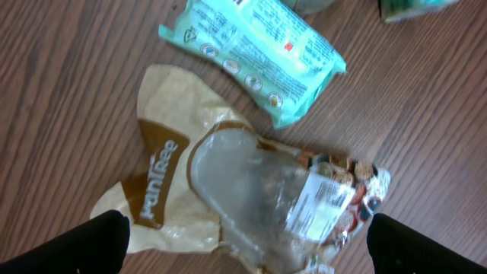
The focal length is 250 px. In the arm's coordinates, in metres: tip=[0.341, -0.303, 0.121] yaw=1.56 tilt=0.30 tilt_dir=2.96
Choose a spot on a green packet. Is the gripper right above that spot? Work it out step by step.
Green packet: pixel (246, 33)
Where the gripper would land: (236, 157)
Offset right in the picture ≈ 0.006 m
Offset up in the picture ≈ 0.094 m
Picture right, in the arm's axes = (cos(yaw), sin(yaw)) = (cos(1.56), sin(1.56)) = (0.011, 1.000)
Picture up, in the arm's axes = (-sin(yaw), cos(yaw)) = (-1.000, 0.011)
Move = offset right · picture right + offset up · picture up = 0.006 · (0.011, 1.000) + 0.094 · (-1.000, 0.011) = (-0.094, 0.007) m
New position = tip + move = (0.341, -0.303) + (-0.094, 0.007) = (0.247, -0.296) m
Length of the move = √((-0.094)² + 0.007²) = 0.094 m
Lined up (within 0.02 m)? 0.094 ≥ 0.02, so no
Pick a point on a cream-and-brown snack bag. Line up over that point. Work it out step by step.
Cream-and-brown snack bag: pixel (262, 199)
Where the gripper would land: (236, 157)
Offset right in the picture ≈ 0.021 m
Offset up in the picture ≈ -0.032 m
Picture right, in the arm's axes = (cos(yaw), sin(yaw)) = (cos(1.56), sin(1.56)) = (0.011, 1.000)
Picture up, in the arm's axes = (-sin(yaw), cos(yaw)) = (-1.000, 0.011)
Move = offset right · picture right + offset up · picture up = 0.021 · (0.011, 1.000) + (-0.032) · (-1.000, 0.011) = (0.032, 0.021) m
New position = tip + move = (0.341, -0.303) + (0.032, 0.021) = (0.373, -0.282) m
Length of the move = √(0.032² + 0.021²) = 0.038 m
Already lined up (within 0.02 m)? 0.038 ≥ 0.02, so no
